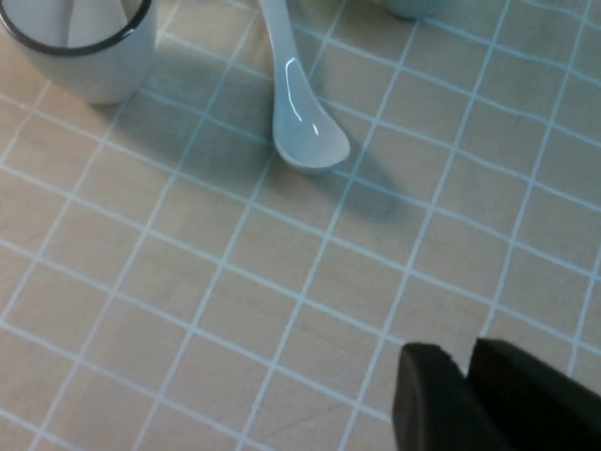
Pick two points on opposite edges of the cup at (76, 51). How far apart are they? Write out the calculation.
True span ~ 6.8 cm
Edge pixels: (23, 51), (153, 51)
Span in the image = 153 - 23 = 130 px
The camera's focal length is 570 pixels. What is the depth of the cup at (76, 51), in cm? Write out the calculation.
Distance = focal length * true span / span in the image = 570 * 6.8 / 130 = 29.8 cm
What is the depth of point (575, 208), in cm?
32.9
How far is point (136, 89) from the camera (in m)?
0.347
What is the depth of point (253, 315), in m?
0.312
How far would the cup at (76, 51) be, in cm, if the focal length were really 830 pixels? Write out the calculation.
Distance = focal length * true span / span in the image = 830 * 6.8 / 130 = 43.4 cm
